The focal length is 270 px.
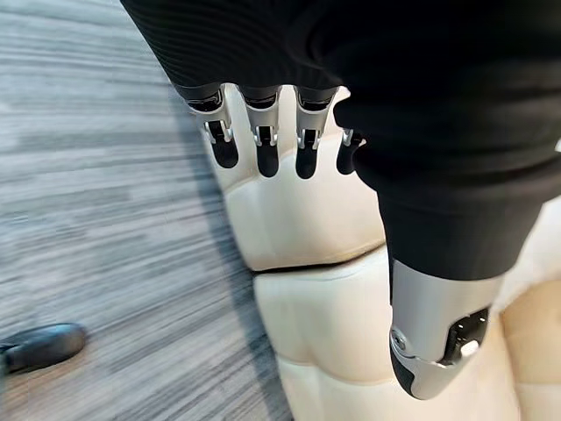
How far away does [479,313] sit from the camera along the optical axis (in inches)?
2.39

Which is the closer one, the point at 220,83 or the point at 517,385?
the point at 220,83

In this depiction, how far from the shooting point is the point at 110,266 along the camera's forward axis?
1.796ft

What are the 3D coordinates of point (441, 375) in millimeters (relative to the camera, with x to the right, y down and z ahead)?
(42, 40, 73)

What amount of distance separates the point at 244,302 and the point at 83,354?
1.115 feet

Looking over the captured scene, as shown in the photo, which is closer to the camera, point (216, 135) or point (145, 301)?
point (216, 135)

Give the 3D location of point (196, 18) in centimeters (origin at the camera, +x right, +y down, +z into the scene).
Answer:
(-2.0, -4.7, 6.2)

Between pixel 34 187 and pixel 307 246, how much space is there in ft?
1.707

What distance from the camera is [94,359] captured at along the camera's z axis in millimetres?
506

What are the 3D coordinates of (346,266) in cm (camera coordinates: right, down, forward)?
(9.8, 6.4, 44.1)

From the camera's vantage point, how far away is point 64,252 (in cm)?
51.0

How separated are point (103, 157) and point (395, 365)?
68.1 cm

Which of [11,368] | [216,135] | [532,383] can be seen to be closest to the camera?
[216,135]

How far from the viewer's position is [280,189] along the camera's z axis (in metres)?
0.458

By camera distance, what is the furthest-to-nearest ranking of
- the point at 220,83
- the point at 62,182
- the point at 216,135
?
the point at 62,182
the point at 216,135
the point at 220,83

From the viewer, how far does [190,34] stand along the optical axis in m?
0.067

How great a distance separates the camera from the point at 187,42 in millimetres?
70

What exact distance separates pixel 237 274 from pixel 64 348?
360 millimetres

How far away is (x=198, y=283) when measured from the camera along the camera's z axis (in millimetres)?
644

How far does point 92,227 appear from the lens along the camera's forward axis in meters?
0.544

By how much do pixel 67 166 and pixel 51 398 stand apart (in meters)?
0.426

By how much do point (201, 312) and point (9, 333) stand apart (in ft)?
1.064
